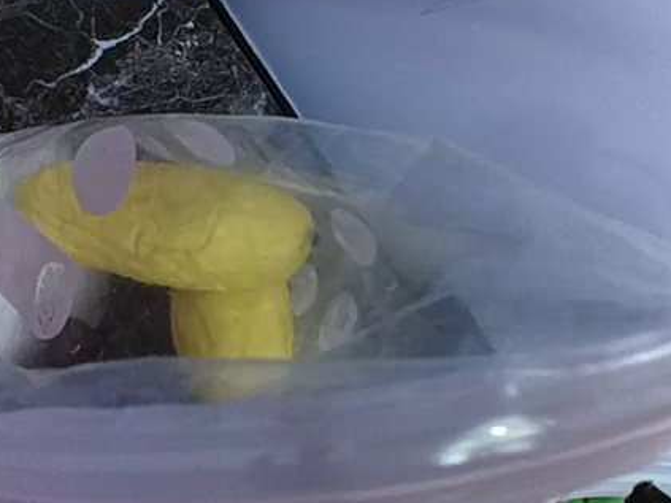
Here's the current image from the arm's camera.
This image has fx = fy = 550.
I'd like to know how much farther the surface at [387, 51] is than the surface at [649, 115] from where the camera is. Answer in centimetres. Round it. Just the number.
7

Find the depth of the surface at [303, 37]. Answer in centimetres. Round it. Just the number.
49

How much distance separates the camera from the surface at [168, 92] in centimetres? Round it. Just the number.
38

What's the straight distance from the surface at [589, 81] over to the surface at [124, 110] in centimetres? Round it. Just the number.
37

